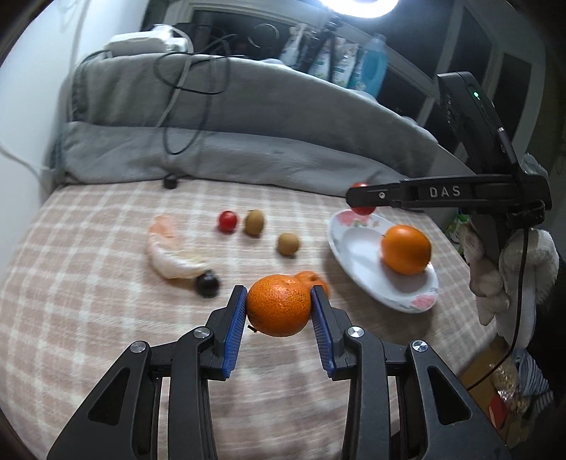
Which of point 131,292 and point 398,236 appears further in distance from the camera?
point 398,236

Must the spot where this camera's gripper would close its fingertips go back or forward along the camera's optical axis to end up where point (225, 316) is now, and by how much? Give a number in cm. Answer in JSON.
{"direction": "back", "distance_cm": 4.2}

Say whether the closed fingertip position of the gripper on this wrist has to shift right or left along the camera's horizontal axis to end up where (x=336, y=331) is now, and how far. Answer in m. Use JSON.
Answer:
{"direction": "right", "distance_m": 0.023}

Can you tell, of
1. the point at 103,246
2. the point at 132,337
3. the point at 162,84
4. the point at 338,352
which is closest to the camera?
the point at 338,352

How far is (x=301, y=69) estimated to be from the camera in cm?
58.2

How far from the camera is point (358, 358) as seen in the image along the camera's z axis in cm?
6.5

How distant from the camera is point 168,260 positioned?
0.554 feet

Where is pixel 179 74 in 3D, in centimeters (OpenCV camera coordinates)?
(-15.4, -24.7, 24.2)

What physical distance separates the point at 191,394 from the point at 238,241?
206 mm

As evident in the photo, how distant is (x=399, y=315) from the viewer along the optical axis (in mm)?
219

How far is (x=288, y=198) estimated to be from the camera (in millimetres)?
348

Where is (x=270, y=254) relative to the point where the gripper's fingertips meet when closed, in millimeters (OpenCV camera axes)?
(-10, -12, 116)

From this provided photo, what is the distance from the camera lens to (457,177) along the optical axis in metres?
0.094

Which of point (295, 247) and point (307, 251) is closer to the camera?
point (295, 247)

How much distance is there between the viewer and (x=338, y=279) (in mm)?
244

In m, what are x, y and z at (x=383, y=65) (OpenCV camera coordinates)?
(0.352, -0.573, 0.505)

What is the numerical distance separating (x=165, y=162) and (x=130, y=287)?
0.203m

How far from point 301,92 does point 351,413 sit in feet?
1.289

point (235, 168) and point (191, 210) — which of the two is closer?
point (191, 210)

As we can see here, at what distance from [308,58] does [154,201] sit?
68.6cm

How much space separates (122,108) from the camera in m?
0.246

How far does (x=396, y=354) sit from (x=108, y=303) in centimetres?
21.0

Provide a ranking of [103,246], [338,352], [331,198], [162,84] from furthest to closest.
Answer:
[331,198] > [162,84] > [103,246] > [338,352]

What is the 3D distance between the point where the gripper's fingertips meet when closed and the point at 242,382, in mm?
80

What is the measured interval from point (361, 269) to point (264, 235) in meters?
0.128

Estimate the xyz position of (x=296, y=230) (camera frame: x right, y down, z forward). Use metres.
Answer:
(0.023, -0.006, 0.293)

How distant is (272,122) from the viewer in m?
0.338
